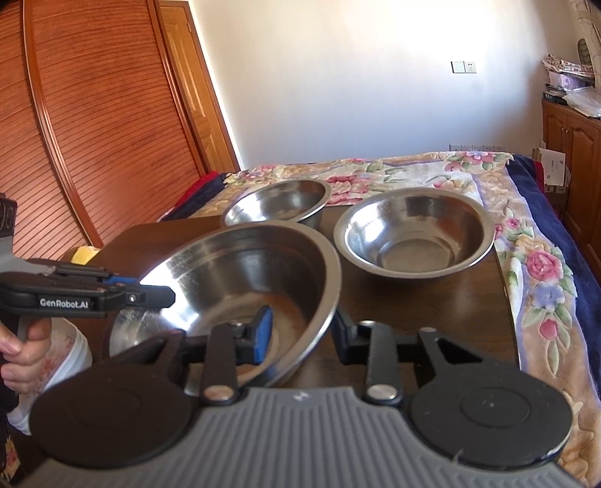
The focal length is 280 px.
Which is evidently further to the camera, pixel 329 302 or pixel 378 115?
pixel 378 115

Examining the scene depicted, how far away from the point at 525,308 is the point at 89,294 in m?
0.649

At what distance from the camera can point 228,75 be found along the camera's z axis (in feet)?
6.391

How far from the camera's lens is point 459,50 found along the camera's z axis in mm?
1259

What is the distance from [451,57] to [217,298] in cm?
198.9

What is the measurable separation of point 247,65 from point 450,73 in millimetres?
1517

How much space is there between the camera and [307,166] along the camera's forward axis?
1396 mm

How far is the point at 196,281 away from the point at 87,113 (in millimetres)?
1078

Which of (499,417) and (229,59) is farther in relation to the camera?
(229,59)

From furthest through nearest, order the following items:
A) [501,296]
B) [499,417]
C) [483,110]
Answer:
[483,110] → [501,296] → [499,417]

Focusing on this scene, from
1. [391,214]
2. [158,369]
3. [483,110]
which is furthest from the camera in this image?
[483,110]

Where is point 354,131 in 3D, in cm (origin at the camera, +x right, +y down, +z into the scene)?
(38.0, -84.4, 189.5)

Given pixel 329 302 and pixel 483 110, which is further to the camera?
pixel 483 110

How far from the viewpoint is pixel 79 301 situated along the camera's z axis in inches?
5.29

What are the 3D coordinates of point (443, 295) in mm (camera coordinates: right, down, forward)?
(107, 37, 189)

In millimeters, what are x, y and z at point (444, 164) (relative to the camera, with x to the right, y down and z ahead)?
(605, -349, 1036)

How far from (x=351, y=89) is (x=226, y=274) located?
1.934m

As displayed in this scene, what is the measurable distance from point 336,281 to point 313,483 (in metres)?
0.100

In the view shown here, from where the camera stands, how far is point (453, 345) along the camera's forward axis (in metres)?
0.074

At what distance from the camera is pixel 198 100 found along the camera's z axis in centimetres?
192.8

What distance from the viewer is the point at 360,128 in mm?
1868

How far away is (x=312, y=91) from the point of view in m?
1.826

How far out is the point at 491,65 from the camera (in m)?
1.211
